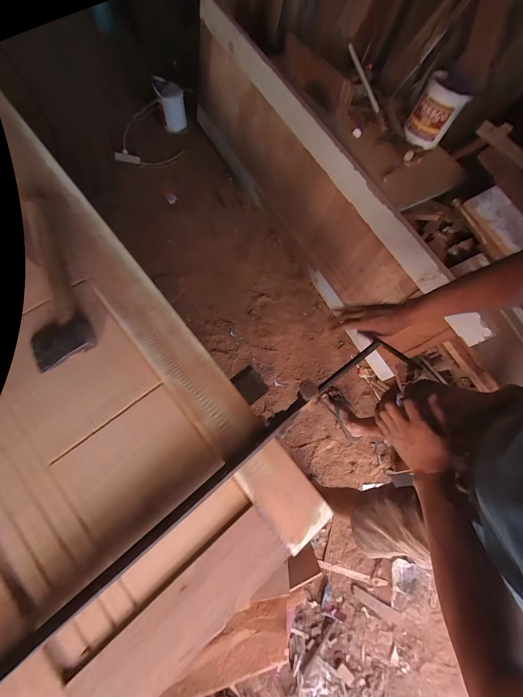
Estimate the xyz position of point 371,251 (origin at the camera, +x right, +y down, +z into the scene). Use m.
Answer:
(0.476, -0.421, 1.119)

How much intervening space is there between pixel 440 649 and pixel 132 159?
120.27 inches

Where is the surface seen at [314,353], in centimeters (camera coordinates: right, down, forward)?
(28.2, 2.5, 138.8)

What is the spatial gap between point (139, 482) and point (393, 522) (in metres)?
0.524

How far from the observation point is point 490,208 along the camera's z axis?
105.3 centimetres

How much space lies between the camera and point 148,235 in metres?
1.387

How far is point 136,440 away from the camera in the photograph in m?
0.492

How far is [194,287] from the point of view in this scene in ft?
4.873

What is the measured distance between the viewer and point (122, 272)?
0.563 meters

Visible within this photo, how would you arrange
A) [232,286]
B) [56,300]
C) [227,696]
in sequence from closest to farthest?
[56,300]
[227,696]
[232,286]

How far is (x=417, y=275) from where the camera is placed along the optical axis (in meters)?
1.006

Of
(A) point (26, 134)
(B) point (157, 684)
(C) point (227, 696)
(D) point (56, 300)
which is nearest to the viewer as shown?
(B) point (157, 684)

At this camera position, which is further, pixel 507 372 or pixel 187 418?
pixel 507 372

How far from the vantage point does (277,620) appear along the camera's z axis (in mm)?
699

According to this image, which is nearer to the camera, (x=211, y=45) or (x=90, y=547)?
(x=90, y=547)

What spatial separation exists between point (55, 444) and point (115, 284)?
33.0 centimetres

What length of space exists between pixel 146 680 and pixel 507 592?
0.513 metres

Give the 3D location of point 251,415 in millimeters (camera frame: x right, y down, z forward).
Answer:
(-19, 133, 510)

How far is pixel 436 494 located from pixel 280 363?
0.980 metres

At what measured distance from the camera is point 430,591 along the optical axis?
1.079 metres

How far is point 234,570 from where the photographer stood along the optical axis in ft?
1.448

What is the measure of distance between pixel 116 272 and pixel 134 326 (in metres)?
0.136

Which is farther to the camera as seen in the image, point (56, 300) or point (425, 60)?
point (425, 60)
